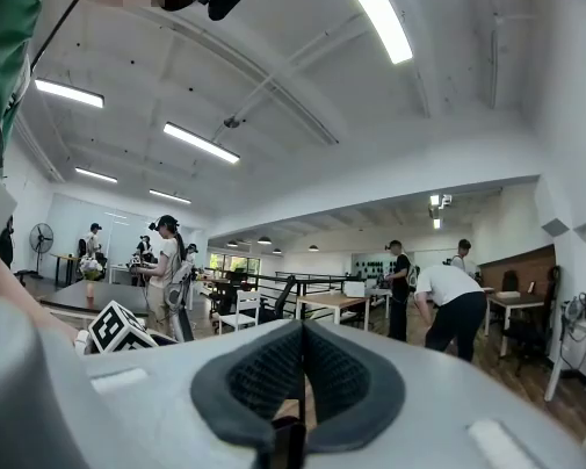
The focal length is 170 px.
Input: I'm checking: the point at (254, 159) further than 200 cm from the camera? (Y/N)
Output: Y.
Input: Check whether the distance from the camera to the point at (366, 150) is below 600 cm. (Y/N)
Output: Y.
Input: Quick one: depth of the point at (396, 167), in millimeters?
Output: Around 2166 mm.
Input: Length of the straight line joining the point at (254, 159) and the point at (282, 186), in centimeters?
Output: Roughly 108.5 cm.
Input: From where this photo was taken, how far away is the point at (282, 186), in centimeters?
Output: It's 385.0 cm away.
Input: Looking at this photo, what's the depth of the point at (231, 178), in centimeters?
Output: Somewhere near 501.7 cm.
